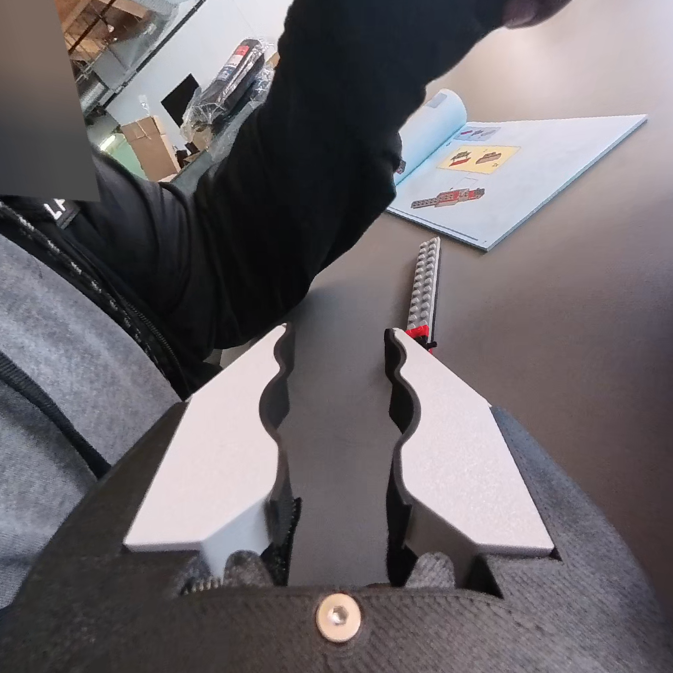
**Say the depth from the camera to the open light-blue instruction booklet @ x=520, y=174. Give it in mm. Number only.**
286

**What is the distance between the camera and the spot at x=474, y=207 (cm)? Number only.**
29.4

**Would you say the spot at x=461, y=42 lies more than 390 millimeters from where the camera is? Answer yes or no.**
No.

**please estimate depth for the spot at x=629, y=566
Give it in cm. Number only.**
5.8

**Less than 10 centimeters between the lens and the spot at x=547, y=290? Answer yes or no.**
No.

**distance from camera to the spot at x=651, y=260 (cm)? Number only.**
17.4

